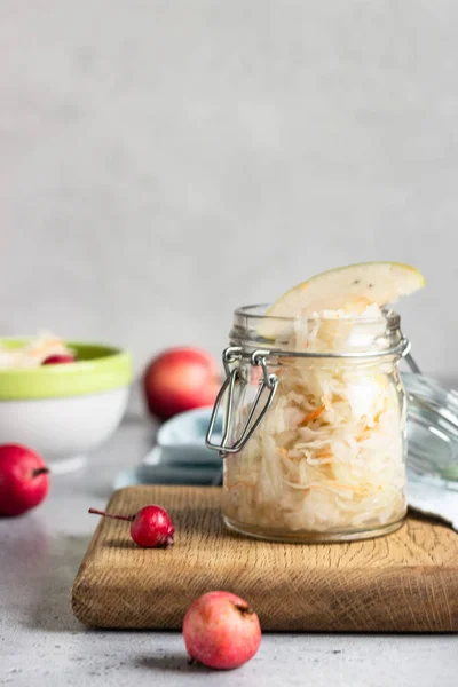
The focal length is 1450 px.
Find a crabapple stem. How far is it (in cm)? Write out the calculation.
Location: (111, 515)
Opposite edges: (88, 511), (134, 519)
Span in pixels = sqrt((134 - 88)^2 + (519 - 511)^2) = 47 px
Actual span: about 2.2 cm
Distance = focal length * actual span / span in pixels = 1450 * 2.2 / 47 = 67.9 cm
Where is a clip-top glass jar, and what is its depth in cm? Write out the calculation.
Location: (313, 425)
Opposite edges: (313, 539), (317, 317)
Span in pixels = sqrt((317 - 313)^2 + (539 - 317)^2) = 222 px
Actual span: about 10.0 cm
Distance = focal length * actual span / span in pixels = 1450 * 10.0 / 222 = 65.3 cm
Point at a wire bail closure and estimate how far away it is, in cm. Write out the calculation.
Location: (271, 386)
Opposite edges: (212, 411), (404, 338)
Span in pixels = sqrt((404 - 212)^2 + (411 - 338)^2) = 205 px
Actual span: about 9.5 cm
Distance = focal length * actual span / span in pixels = 1450 * 9.5 / 205 = 67.2 cm
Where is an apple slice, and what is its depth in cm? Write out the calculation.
Location: (342, 292)
Opposite edges: (259, 325), (419, 271)
Span in pixels = sqrt((419 - 259)^2 + (325 - 271)^2) = 169 px
Actual span: about 7.7 cm
Distance = focal length * actual span / span in pixels = 1450 * 7.7 / 169 = 66.1 cm
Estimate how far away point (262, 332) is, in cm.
65.8
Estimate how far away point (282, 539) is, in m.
0.65
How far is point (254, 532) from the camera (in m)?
0.66
